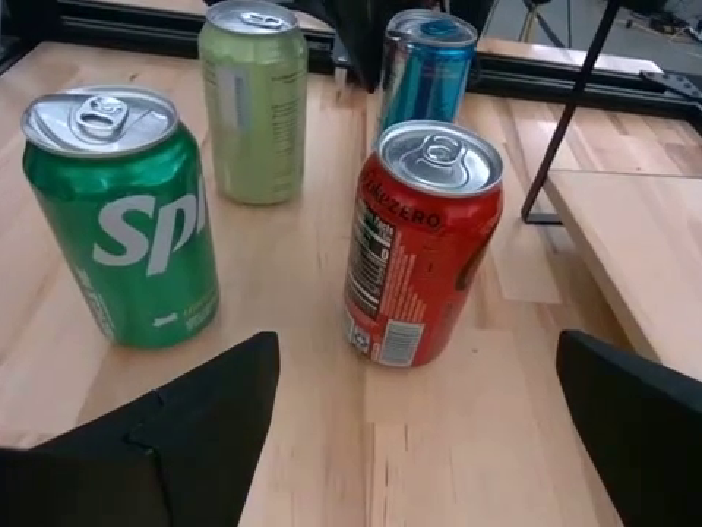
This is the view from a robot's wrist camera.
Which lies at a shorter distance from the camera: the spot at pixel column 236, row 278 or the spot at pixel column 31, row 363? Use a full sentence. Of the spot at pixel column 236, row 278 and the spot at pixel column 31, row 363, the shallower in depth is the spot at pixel column 31, row 363.
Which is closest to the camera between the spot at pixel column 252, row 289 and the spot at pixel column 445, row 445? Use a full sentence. Comparing the spot at pixel column 252, row 289 with the spot at pixel column 445, row 445, the nearer to the camera is the spot at pixel column 445, row 445.
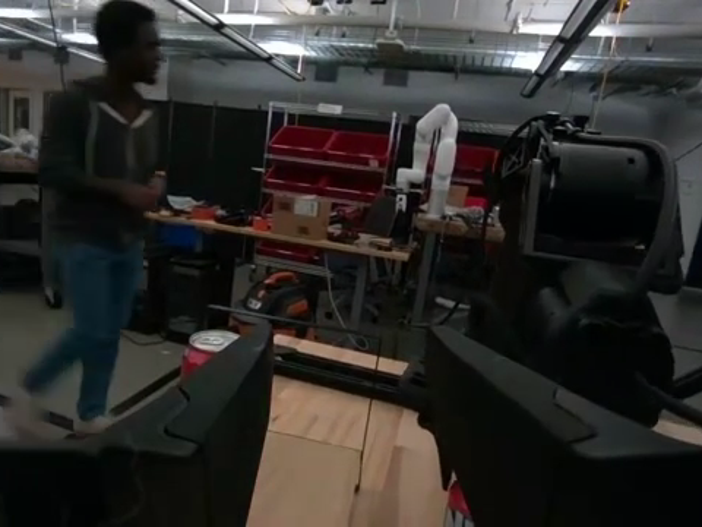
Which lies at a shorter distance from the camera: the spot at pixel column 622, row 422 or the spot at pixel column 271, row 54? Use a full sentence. Of the spot at pixel column 622, row 422 and the spot at pixel column 271, row 54, the shallower in depth is the spot at pixel column 622, row 422.
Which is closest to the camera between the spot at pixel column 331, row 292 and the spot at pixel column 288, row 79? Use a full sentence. Comparing the spot at pixel column 331, row 292 with the spot at pixel column 288, row 79, the nearer to the camera is the spot at pixel column 331, row 292.
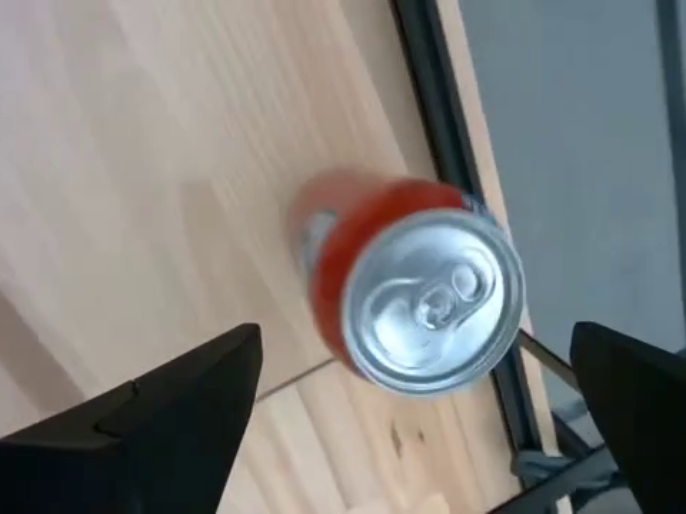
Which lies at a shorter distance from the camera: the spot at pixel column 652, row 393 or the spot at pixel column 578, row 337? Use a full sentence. Of the spot at pixel column 652, row 393 and the spot at pixel column 578, row 337, the shallower in depth is the spot at pixel column 652, row 393.
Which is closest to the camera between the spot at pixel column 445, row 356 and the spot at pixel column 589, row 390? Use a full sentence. Comparing the spot at pixel column 445, row 356 with the spot at pixel column 589, row 390, the nearer to the camera is the spot at pixel column 589, row 390.
